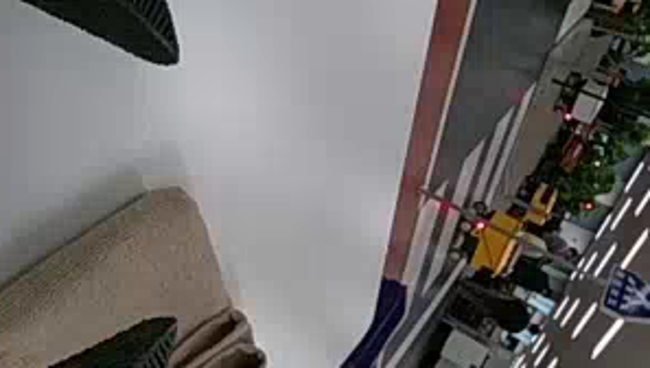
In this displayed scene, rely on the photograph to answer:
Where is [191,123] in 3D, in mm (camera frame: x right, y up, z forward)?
(-85, 39, 315)

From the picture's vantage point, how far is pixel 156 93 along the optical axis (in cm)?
28.3

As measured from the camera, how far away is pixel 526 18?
4.067 meters

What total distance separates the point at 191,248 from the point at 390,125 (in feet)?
1.055

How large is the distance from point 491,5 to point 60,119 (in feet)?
11.364

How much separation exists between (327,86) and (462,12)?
2.786m

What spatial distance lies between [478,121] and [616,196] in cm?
537.2

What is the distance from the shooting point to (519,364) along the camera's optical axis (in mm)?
7868

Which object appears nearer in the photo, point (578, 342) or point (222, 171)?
point (222, 171)

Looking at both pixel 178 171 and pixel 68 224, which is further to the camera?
pixel 178 171

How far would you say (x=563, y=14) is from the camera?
17.376 feet

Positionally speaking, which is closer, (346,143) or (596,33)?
(346,143)

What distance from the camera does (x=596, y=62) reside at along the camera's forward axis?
7.439 m

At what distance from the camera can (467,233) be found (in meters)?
5.609

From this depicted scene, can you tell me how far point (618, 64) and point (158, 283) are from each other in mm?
8950

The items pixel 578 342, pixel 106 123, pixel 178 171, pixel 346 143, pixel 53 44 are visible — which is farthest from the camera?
pixel 578 342

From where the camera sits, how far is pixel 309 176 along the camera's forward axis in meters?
0.470

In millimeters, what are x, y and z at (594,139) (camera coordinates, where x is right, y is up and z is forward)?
(4684, 785, 7817)

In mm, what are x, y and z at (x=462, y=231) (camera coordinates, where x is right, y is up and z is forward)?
(1684, -573, 5632)

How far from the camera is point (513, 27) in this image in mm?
3845

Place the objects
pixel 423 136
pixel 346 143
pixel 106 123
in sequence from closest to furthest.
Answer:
pixel 106 123, pixel 346 143, pixel 423 136

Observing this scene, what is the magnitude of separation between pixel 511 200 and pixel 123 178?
7.952 m

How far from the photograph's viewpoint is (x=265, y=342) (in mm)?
561
